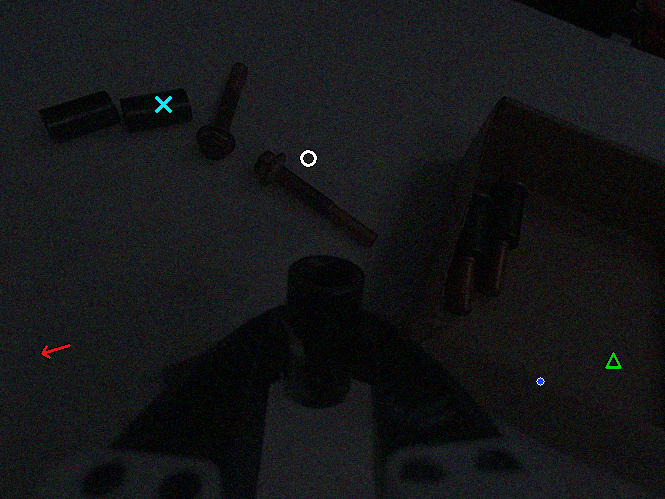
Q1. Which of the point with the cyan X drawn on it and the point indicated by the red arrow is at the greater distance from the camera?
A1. point with the cyan X drawn on it

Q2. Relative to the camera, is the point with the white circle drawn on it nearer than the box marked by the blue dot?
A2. no

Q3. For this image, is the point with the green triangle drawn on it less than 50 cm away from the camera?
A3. yes

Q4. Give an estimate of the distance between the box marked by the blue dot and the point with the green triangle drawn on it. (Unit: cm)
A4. 9.2

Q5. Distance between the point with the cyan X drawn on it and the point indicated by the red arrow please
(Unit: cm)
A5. 13.7

